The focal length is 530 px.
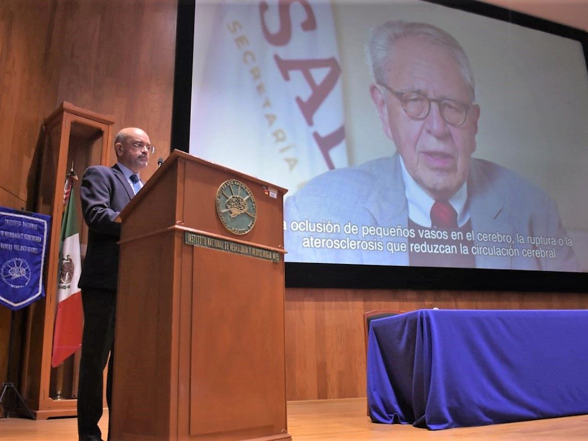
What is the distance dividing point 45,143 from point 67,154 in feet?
1.23

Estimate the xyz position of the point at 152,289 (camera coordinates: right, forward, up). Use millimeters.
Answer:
(-408, 1521, -199)

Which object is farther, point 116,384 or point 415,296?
point 415,296

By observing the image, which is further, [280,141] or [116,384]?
[280,141]

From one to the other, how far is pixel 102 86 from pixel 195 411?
11.3ft

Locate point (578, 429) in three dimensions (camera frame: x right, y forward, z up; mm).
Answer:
(1202, 2236, -883)

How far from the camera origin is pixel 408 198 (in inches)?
186

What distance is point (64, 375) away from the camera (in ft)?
11.0

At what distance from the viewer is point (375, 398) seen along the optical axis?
2762 millimetres

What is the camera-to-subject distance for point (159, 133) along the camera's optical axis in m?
4.26

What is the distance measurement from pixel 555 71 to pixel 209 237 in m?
5.55

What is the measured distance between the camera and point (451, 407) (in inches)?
95.6

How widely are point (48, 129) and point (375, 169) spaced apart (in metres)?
2.67

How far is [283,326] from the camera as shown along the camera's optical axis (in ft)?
5.71

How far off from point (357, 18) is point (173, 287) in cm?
427

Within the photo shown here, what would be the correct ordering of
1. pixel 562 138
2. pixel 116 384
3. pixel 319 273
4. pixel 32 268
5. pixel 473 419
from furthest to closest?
pixel 562 138 > pixel 319 273 > pixel 32 268 > pixel 473 419 > pixel 116 384

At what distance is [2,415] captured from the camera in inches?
123

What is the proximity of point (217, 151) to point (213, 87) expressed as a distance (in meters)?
0.56

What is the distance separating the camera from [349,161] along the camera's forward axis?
183 inches

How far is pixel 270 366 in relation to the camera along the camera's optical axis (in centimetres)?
165

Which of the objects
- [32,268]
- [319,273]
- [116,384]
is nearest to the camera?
[116,384]

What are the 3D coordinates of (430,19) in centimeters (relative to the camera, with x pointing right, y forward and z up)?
(138, 535, 203)
